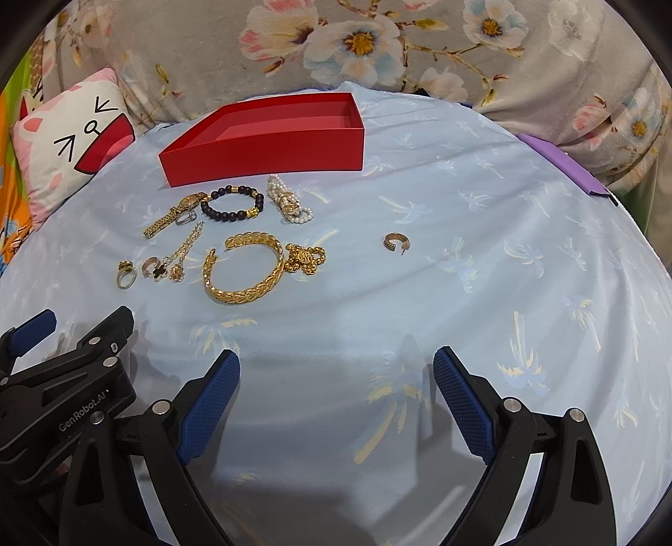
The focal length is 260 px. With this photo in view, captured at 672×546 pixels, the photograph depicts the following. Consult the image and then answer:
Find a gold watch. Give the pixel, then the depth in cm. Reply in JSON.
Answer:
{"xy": [174, 214], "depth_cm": 21.7}

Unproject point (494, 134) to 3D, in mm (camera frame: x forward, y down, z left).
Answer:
(406, -309, -326)

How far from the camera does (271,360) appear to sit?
0.13 metres

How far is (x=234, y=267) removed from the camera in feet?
0.56

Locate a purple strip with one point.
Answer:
(563, 164)

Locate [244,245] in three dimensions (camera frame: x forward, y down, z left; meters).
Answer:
(0.187, -0.028, 0.070)

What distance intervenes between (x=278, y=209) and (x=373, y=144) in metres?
0.19

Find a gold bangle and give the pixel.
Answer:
(244,269)

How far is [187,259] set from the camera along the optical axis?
0.585 ft

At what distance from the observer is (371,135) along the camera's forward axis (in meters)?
0.34

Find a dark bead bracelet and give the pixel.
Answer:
(231,204)

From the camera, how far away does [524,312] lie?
0.14 m

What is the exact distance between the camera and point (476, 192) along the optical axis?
24.5 cm

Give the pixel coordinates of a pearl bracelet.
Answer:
[290, 204]

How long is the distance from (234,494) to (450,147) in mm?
456

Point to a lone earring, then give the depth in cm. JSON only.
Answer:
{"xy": [395, 242], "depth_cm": 18.7}

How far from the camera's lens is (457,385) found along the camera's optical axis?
0.09m

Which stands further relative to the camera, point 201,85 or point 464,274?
point 201,85

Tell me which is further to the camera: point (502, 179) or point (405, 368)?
point (502, 179)

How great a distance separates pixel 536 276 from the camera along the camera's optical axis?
164 millimetres

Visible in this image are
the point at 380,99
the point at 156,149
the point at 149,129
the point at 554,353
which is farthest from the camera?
the point at 149,129

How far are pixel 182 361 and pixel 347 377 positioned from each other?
9.3cm

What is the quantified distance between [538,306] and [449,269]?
7.6cm
